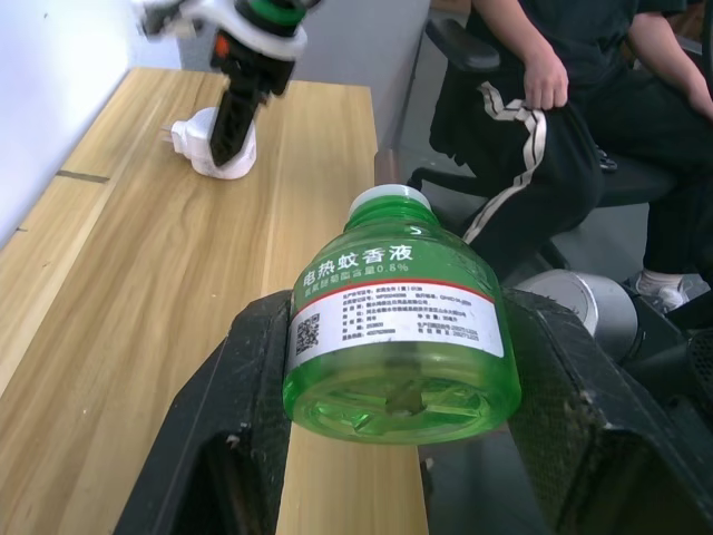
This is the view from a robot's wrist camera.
**Compute the real length of the green bottle seen at (399, 322).**
58 mm

